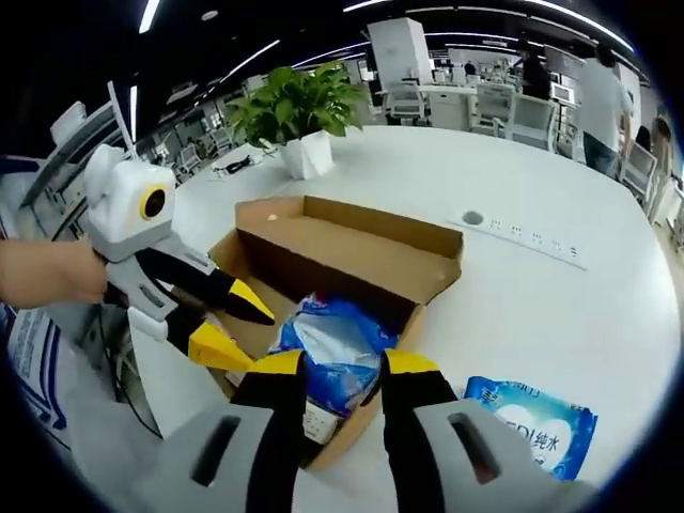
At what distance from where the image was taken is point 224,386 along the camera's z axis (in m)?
0.153

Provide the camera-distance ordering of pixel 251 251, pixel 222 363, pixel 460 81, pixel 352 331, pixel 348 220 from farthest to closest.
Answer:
pixel 460 81, pixel 348 220, pixel 251 251, pixel 352 331, pixel 222 363

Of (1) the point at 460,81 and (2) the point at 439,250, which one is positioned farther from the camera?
(1) the point at 460,81

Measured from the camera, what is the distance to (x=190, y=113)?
13.874 ft

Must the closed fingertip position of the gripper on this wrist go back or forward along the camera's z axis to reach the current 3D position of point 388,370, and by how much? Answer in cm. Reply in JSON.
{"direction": "back", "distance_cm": 4.5}

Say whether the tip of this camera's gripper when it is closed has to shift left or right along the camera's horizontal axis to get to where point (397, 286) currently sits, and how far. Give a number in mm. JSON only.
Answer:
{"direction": "right", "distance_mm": 36}

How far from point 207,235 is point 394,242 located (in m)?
0.488

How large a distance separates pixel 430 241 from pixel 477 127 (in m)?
2.995

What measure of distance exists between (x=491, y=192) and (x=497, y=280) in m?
0.241

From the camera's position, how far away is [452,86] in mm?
3517

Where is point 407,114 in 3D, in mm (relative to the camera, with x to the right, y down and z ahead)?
(897, -1910, 2630)

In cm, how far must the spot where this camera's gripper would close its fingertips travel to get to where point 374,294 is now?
7.6

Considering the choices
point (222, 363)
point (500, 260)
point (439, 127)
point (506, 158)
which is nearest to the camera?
point (222, 363)

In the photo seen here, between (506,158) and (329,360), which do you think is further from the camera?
(506,158)

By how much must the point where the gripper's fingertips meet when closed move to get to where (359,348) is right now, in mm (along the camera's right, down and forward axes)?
(3, 31, 59)

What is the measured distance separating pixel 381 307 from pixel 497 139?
2.681 feet

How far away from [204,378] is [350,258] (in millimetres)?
270

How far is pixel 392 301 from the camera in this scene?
0.188m

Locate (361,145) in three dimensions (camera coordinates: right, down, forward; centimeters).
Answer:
(6.6, -37.9, 74.2)

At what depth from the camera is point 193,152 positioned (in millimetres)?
4007

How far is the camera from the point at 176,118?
4.050 m

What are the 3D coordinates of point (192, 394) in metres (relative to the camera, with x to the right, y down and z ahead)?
(-0.216, 0.206, 0.220)

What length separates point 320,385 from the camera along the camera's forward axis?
6.67 inches

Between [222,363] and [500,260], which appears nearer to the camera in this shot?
[222,363]

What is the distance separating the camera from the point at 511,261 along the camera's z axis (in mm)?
268

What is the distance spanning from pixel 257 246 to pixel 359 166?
16.38 inches

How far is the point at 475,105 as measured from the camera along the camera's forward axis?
2037 mm
